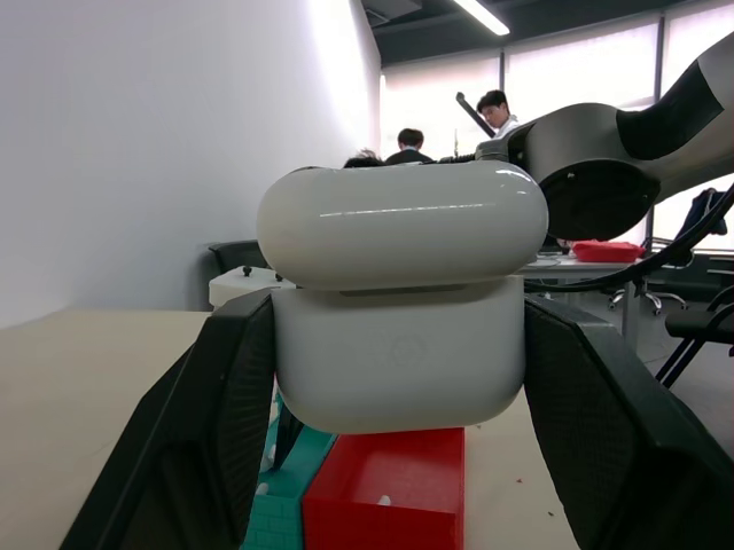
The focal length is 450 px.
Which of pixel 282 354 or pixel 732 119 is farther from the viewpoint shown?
pixel 732 119

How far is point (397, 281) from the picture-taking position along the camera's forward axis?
0.08 m

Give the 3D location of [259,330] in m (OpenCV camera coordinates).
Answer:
(-0.019, 0.010, 0.082)

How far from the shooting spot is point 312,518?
0.682ft

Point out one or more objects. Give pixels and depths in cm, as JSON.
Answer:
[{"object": "case", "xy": [400, 309], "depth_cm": 8.7}]

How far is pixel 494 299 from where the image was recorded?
87mm

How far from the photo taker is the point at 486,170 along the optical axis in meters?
0.08

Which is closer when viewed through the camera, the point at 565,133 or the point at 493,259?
the point at 493,259

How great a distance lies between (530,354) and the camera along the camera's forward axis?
9.0 centimetres

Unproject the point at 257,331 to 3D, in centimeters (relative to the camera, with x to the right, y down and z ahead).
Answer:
(-2.0, 1.0, 8.1)

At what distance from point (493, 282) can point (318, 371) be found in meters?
0.04

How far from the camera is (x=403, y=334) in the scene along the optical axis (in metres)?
0.09

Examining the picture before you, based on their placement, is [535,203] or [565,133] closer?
[535,203]

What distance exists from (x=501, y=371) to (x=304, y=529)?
0.17 m

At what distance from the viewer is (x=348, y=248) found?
0.08 meters

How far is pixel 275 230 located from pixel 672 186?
0.29 m

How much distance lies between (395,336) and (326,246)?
0.073 feet

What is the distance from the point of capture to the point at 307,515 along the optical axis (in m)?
0.21
